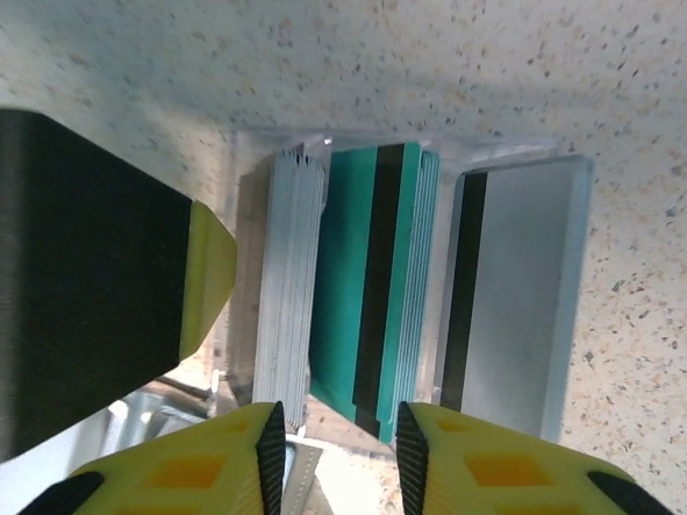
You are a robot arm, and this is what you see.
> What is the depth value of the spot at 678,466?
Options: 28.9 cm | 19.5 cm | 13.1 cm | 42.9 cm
19.5 cm
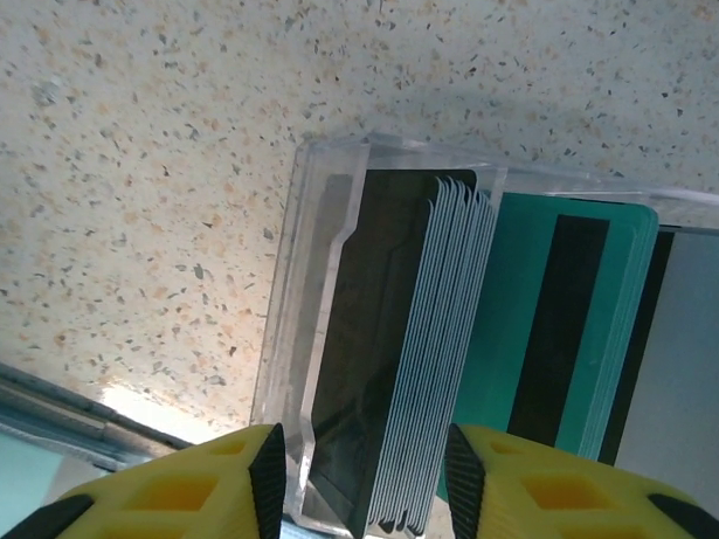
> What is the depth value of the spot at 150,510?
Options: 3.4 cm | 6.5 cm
6.5 cm
